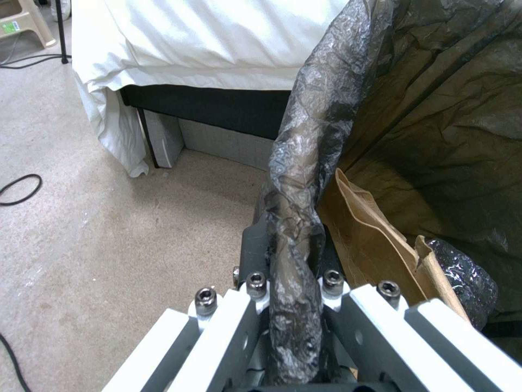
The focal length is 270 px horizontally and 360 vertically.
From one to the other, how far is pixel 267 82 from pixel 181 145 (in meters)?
0.507

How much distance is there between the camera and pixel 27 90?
1.233 m

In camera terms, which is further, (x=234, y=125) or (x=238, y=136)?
(x=238, y=136)

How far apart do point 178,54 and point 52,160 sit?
710mm

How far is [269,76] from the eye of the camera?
513 mm

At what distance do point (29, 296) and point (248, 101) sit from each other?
64.0 centimetres

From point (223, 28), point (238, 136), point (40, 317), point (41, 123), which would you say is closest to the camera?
point (223, 28)

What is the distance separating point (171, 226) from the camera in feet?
2.484

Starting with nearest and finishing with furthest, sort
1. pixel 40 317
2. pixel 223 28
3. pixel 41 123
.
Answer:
1. pixel 223 28
2. pixel 40 317
3. pixel 41 123

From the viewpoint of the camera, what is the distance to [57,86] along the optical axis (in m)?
1.258

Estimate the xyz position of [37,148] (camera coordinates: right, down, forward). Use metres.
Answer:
(-0.842, -0.137, 0.982)

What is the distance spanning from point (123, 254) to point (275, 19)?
0.582 meters

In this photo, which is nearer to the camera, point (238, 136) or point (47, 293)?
point (47, 293)

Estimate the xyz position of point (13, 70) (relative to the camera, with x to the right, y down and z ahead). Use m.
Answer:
(-1.273, -0.489, 1.351)

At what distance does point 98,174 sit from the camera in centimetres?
89.3

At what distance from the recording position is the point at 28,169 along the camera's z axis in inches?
35.98

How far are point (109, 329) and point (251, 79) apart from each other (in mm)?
519

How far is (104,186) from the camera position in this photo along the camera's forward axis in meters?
0.861

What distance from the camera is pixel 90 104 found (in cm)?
62.0

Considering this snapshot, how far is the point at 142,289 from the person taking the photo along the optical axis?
647mm

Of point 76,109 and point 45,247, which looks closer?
point 45,247

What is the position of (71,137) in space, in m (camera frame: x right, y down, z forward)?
(-0.738, -0.176, 1.020)

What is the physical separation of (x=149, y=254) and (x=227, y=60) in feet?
1.431
